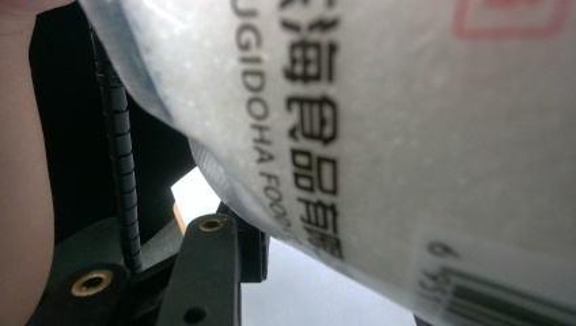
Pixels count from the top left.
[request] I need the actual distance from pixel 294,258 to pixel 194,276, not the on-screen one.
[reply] 19.6 cm
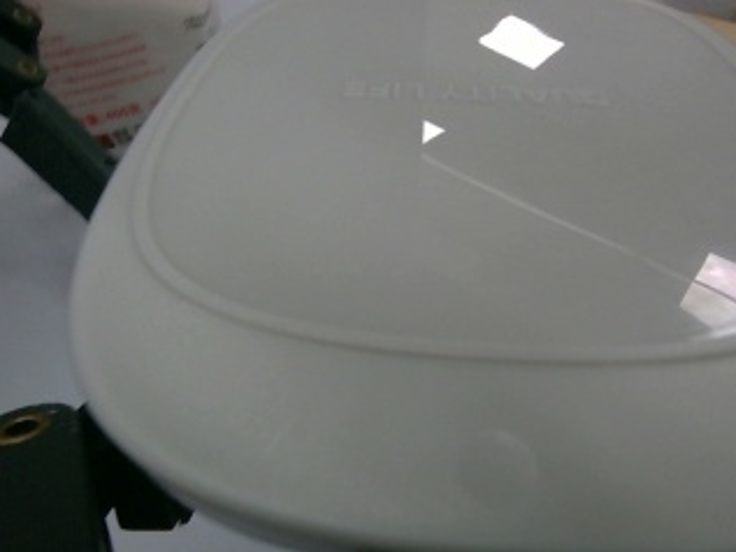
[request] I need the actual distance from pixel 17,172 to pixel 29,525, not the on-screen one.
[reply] 30.2 cm
